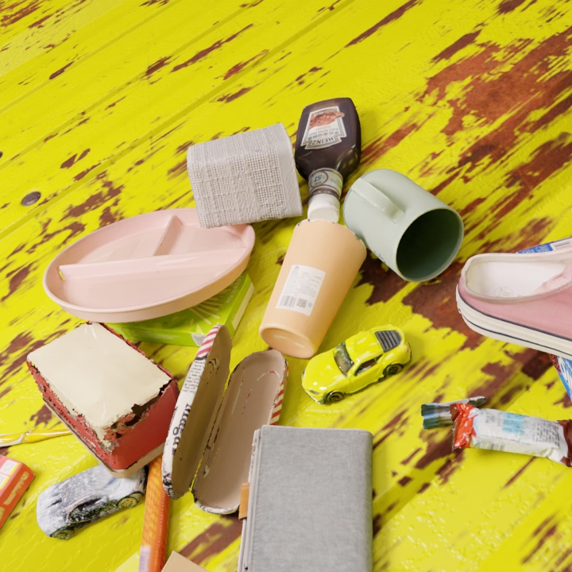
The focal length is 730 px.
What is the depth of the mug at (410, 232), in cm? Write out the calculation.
Opposite edges: (351, 185), (452, 261)
Actual span ≈ 12.5 cm
Apparent span = √((452 - 351)² + (261 - 185)²) = 126 px
Distance from the camera = focal length · actual span / apparent span = 730 · 12.5 / 126 = 72.4 cm
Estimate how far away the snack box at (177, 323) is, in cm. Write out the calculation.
Opposite edges: (123, 337), (254, 287)
Actual span ≈ 15.0 cm
Apparent span = √((254 - 123)² + (337 - 287)²) = 140 px
Distance from the camera = focal length · actual span / apparent span = 730 · 15.0 / 140 = 78.2 cm
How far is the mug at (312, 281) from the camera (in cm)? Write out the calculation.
Opposite edges: (339, 223), (276, 350)
Actual span ≈ 13.8 cm
Apparent span = √((339 - 276)² + (350 - 223)²) = 142 px
Distance from the camera = focal length · actual span / apparent span = 730 · 13.8 / 142 = 70.9 cm
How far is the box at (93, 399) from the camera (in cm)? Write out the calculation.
Opposite edges: (52, 340), (161, 454)
Actual span ≈ 14.7 cm
Apparent span = √((161 - 52)² + (454 - 340)²) = 158 px
Distance from the camera = focal length · actual span / apparent span = 730 · 14.7 / 158 = 67.9 cm
